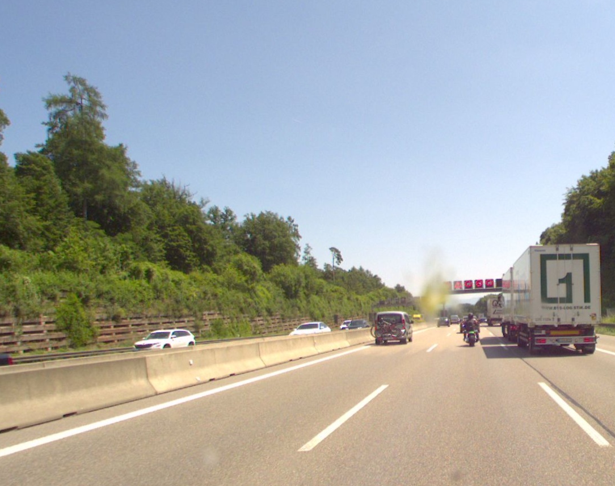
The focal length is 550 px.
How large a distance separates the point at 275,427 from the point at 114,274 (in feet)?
164

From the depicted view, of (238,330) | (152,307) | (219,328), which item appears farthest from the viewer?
(238,330)

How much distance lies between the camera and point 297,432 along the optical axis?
292 inches

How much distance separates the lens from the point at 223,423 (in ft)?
27.6

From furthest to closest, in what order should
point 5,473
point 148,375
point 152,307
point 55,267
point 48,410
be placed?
point 152,307, point 55,267, point 148,375, point 48,410, point 5,473

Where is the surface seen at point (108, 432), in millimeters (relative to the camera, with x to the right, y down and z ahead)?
(-2624, 2632, 8440)

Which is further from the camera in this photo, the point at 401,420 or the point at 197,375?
the point at 197,375

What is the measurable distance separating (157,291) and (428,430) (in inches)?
2136

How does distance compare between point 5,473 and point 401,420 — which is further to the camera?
point 401,420

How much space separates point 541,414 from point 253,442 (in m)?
4.06

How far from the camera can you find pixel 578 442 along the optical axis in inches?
218

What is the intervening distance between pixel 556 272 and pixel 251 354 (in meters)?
10.5

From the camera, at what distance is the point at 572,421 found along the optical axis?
6.81m

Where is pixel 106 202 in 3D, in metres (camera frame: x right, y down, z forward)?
(-26.66, -5.08, 90.70)

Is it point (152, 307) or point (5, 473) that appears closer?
point (5, 473)

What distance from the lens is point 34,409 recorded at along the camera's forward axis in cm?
950

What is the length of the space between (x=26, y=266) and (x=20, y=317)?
482 centimetres

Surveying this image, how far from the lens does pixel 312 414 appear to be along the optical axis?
8.80 m

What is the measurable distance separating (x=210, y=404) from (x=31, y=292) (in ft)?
122

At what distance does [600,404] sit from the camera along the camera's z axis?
7.95 m

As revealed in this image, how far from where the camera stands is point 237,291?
7543 centimetres

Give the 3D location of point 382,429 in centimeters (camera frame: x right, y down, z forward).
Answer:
(101, 248, 725)

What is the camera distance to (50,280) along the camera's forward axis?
46.6 meters
